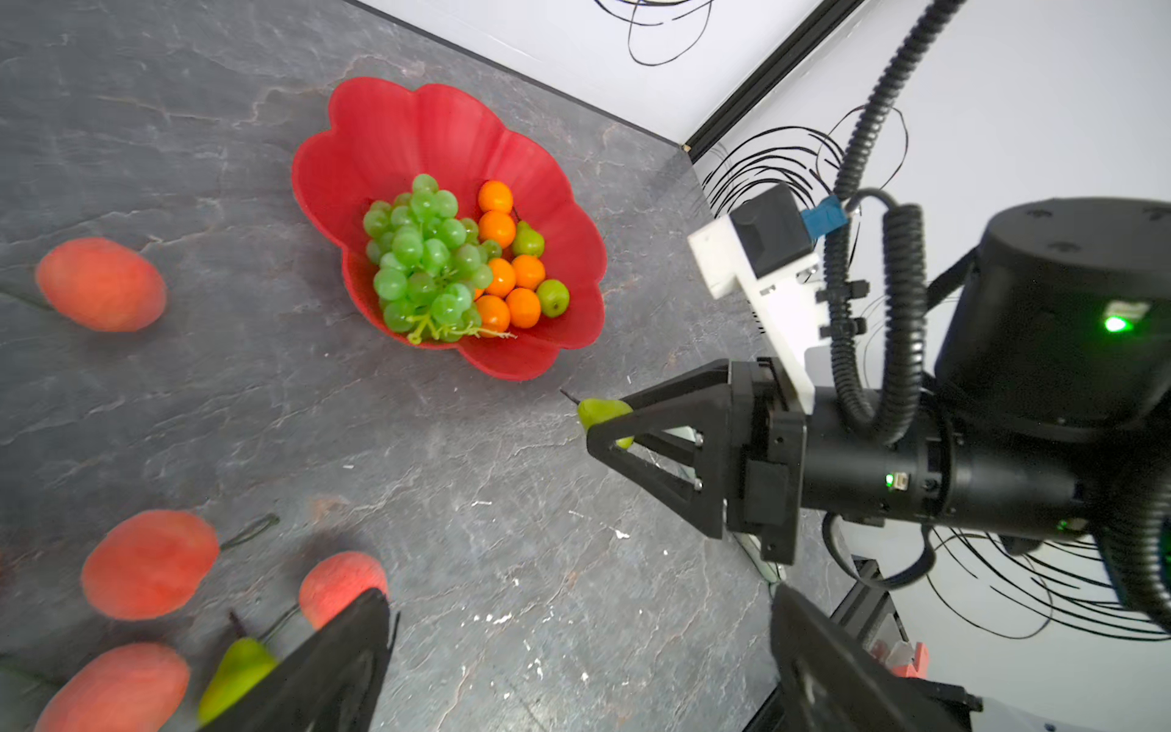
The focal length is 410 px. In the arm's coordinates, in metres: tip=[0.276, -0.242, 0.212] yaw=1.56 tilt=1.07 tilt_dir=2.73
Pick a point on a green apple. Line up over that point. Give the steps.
Green apple: pixel (551, 291)
Spot straight below the gripper: (371, 604)
Gap right in the picture: about 0.090 m
Gap up in the picture: about 0.228 m
Picture right, in the arm's axes = (cos(yaw), sin(yaw)) = (cos(1.56), sin(1.56)) = (0.011, 1.000)
Picture up, in the arm's axes = (-sin(yaw), cos(yaw)) = (-1.000, 0.011)
Move = gap right * picture right + gap up * picture up = 0.090 * (0.011, 1.000) + 0.228 * (-1.000, 0.011) = (-0.227, 0.093) m
New position = tip + move = (0.276, -0.242) + (-0.227, 0.093) = (0.049, -0.149) m
Length of the move = sqrt((-0.227)^2 + 0.093^2) = 0.245 m
Already lined up (within 0.02 m)? 0.245 >= 0.02, so no
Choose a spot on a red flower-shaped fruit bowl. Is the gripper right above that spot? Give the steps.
Red flower-shaped fruit bowl: pixel (396, 133)
Spot straight below the gripper: (371, 604)
Gap right in the picture: about -0.056 m, after correcting for the viewing angle (in raw pixels, the point is right of the landing spot)
Gap up in the picture: about 0.317 m
Picture right, in the arm's axes = (cos(yaw), sin(yaw)) = (cos(1.56), sin(1.56)) = (0.011, 1.000)
Picture up, in the arm's axes = (-sin(yaw), cos(yaw)) = (-1.000, 0.011)
Move = gap right * picture right + gap up * picture up = -0.056 * (0.011, 1.000) + 0.317 * (-1.000, 0.011) = (-0.318, -0.053) m
New position = tip + move = (0.276, -0.242) + (-0.318, -0.053) = (-0.042, -0.295) m
Length of the move = sqrt((-0.318)^2 + (-0.053)^2) = 0.322 m
Lined up (within 0.02 m)? 0.322 >= 0.02, so no
